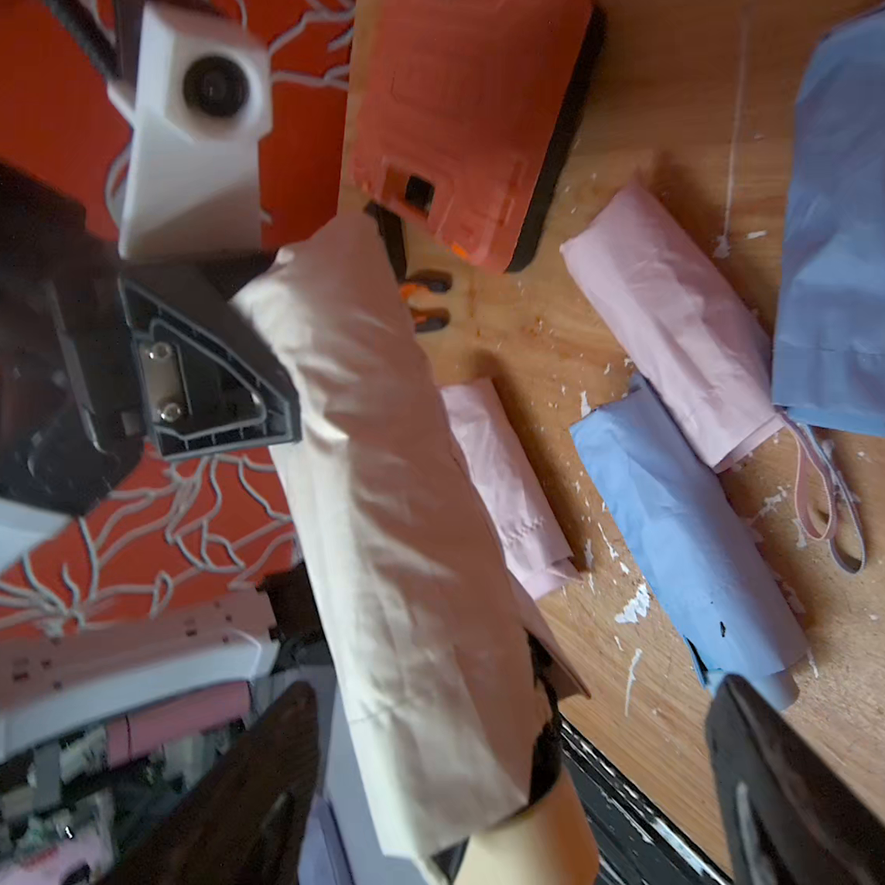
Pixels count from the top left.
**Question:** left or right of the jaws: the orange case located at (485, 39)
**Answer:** left

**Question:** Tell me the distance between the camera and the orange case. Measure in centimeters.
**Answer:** 39.1

